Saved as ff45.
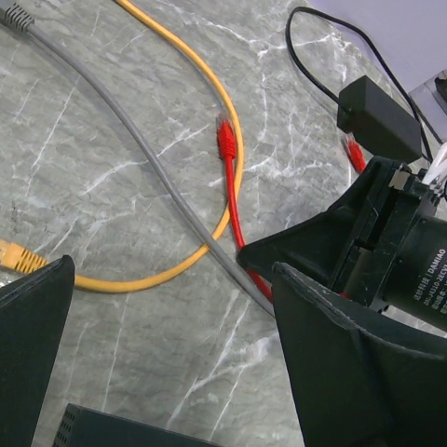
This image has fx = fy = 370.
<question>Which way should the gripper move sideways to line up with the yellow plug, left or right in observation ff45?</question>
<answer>Left.</answer>
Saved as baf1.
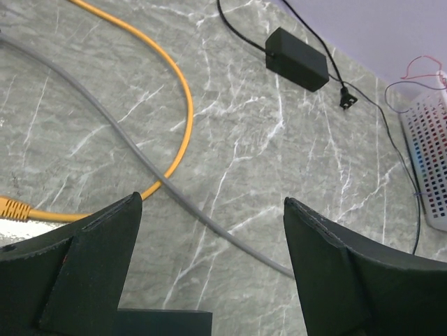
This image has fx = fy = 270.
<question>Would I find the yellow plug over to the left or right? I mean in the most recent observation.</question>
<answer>Left.</answer>
